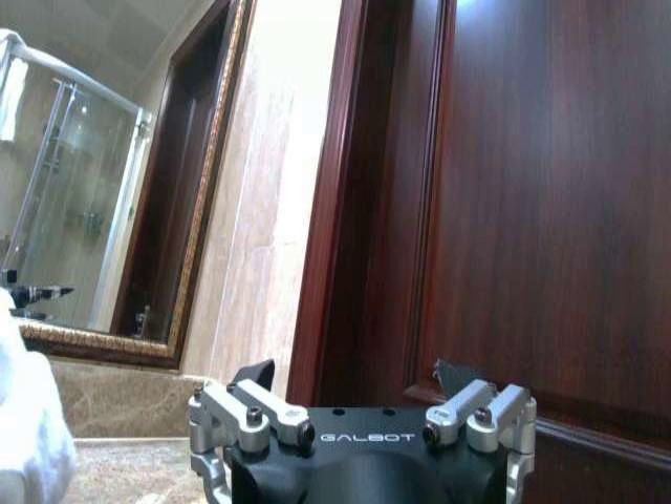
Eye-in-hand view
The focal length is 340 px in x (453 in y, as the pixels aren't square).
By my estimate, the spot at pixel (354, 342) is 27.3 inches from the camera.
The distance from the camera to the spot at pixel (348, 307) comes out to 27.0 inches.
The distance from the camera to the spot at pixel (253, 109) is 43.0 inches.
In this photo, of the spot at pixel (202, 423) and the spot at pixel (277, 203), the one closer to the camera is the spot at pixel (202, 423).
